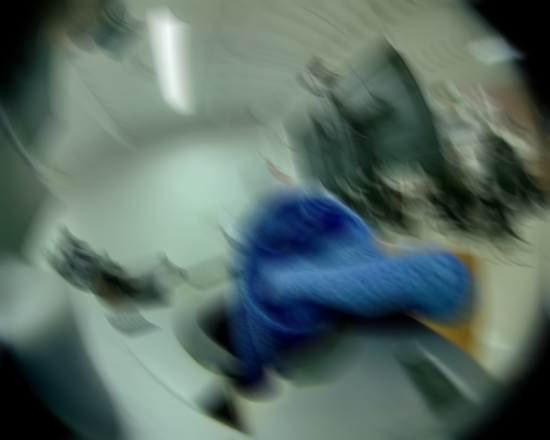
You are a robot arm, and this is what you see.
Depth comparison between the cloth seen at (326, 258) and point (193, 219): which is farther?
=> point (193, 219)
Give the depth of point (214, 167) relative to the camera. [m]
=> 2.04 m
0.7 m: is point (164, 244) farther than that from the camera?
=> yes
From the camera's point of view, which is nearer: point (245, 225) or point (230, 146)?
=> point (245, 225)
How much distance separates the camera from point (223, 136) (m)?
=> 2.07 m
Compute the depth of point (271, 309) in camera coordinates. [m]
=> 0.06 m
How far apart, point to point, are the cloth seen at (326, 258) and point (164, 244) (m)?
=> 2.51 m
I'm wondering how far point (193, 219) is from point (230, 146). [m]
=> 1.44 m
